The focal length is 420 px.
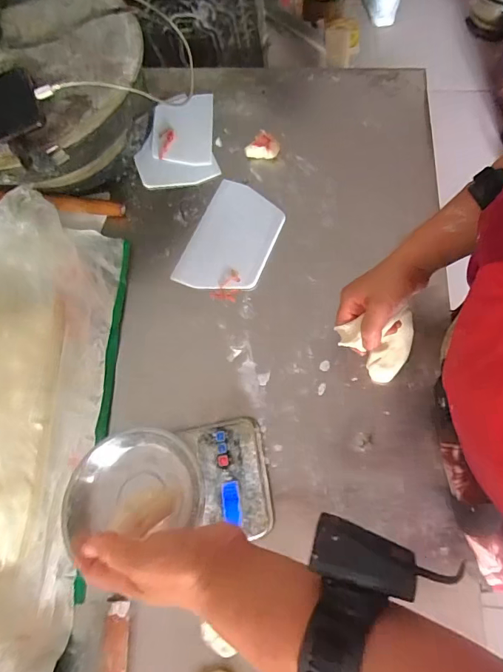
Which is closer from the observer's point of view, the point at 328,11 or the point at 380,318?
the point at 380,318

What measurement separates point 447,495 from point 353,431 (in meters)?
0.136

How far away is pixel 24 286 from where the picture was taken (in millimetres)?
620

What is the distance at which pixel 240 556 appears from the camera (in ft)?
1.103

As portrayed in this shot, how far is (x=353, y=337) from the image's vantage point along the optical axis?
452 mm

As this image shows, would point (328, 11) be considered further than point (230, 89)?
Yes

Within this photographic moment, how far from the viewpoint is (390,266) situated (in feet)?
1.369

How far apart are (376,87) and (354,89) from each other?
4.4cm

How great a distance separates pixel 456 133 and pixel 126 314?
5.801ft

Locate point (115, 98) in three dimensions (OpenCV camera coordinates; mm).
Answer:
(-170, -306, 519)

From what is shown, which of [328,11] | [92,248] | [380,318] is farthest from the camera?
[328,11]

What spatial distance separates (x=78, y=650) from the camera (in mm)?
564

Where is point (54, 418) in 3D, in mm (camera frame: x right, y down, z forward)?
(-252, 101, 606)

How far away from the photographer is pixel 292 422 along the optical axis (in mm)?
580

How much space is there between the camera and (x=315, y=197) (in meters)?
0.661

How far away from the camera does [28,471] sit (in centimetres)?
58.1

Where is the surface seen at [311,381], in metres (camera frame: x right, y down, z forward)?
(0.088, 0.059, 0.588)

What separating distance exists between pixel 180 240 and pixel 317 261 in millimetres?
226

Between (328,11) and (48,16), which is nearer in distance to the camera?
(48,16)

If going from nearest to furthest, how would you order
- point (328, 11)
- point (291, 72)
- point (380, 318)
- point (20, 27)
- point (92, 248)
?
point (380, 318)
point (20, 27)
point (92, 248)
point (291, 72)
point (328, 11)

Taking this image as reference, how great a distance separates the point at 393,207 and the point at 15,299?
1.894ft

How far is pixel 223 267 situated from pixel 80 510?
35.3cm

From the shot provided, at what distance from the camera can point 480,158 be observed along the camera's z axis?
67.11 inches
